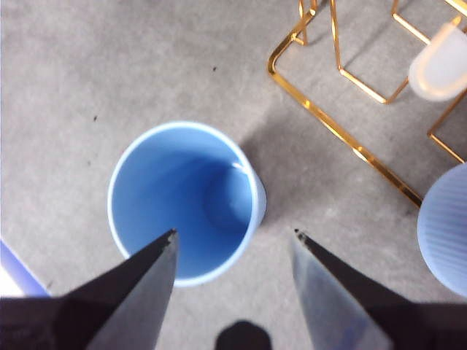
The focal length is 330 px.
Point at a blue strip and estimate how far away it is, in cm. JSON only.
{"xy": [17, 270], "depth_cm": 32.0}
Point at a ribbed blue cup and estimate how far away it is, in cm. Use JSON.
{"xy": [441, 225], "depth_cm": 17.9}
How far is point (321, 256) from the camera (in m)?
0.108
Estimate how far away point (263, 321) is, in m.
0.261
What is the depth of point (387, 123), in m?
0.248
